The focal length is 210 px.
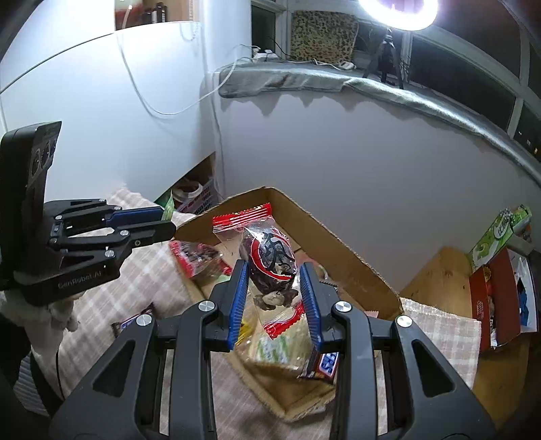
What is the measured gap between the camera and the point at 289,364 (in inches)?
6.36

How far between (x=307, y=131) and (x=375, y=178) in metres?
0.25

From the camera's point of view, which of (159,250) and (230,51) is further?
(230,51)

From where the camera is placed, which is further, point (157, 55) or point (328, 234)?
point (157, 55)

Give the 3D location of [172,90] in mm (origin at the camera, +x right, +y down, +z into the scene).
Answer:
(-293, -363, 487)

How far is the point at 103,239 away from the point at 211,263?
14.3cm

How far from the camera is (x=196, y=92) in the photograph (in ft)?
1.89

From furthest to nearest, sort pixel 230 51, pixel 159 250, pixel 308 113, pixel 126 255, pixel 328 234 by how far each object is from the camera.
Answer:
pixel 230 51 > pixel 308 113 > pixel 159 250 > pixel 328 234 > pixel 126 255

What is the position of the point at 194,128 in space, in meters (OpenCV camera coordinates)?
(-0.264, -0.294, 0.639)

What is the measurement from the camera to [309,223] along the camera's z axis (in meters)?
0.27

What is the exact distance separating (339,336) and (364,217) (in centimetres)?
68.5

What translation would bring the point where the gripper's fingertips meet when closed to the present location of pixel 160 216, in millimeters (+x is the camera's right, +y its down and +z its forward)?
(-107, -35, 51)

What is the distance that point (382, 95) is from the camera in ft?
1.35

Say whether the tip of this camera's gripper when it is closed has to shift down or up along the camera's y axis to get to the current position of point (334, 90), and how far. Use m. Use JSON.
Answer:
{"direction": "up", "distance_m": 0.361}

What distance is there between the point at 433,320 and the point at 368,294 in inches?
5.25

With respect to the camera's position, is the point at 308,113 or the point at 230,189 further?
the point at 230,189

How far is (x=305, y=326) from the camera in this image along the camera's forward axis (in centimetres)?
18.6

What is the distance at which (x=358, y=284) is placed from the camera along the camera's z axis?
227 mm

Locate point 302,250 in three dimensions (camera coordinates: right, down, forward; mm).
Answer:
(45, 53, 299)

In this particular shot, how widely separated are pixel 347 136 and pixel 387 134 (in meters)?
0.12

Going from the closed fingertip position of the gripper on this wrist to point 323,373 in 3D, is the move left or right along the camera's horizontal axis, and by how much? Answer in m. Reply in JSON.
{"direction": "right", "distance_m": 0.044}

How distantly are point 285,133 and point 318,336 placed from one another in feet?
2.05

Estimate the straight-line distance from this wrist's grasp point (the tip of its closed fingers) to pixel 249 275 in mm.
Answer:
17

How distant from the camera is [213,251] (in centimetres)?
25.8

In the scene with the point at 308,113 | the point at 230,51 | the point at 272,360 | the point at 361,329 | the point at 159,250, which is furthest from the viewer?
the point at 230,51

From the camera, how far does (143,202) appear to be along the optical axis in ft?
1.24

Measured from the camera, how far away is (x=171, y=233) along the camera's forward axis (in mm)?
164
